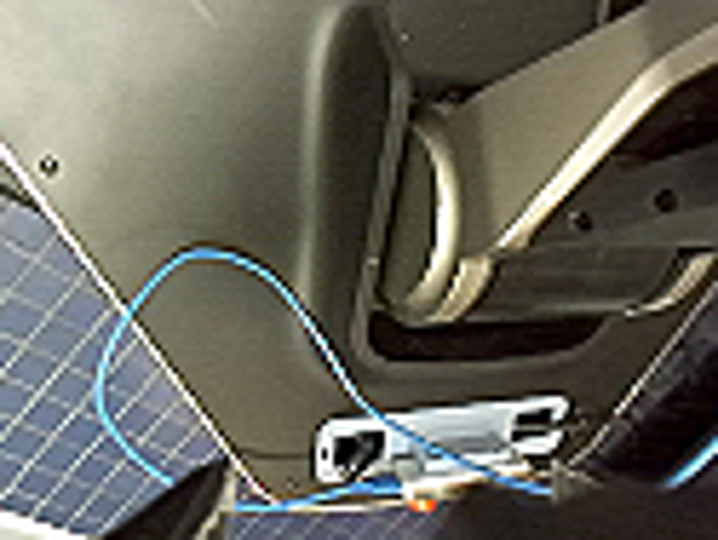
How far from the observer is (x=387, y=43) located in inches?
11.02

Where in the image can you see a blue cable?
(112, 347)

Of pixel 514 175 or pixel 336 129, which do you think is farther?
pixel 336 129

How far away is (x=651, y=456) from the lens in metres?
1.245

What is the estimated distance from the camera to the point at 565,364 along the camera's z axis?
439 mm

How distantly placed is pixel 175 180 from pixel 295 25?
10.8 centimetres

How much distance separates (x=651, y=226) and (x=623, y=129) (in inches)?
1.49

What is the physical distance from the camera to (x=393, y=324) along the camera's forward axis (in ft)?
1.235

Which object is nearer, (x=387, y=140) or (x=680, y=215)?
(x=680, y=215)

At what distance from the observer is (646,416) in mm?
1194

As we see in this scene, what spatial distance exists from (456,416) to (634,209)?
0.833 ft

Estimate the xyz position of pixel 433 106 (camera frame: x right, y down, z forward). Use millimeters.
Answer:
(39, -88, 284)

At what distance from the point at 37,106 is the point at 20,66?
0.76 inches

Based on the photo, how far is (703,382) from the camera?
119.0cm

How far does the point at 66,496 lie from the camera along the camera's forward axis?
708 millimetres

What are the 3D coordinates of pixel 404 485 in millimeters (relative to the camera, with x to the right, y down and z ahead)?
(32, 156, 372)

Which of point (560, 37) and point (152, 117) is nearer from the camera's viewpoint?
point (152, 117)

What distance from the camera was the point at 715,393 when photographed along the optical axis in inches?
47.59
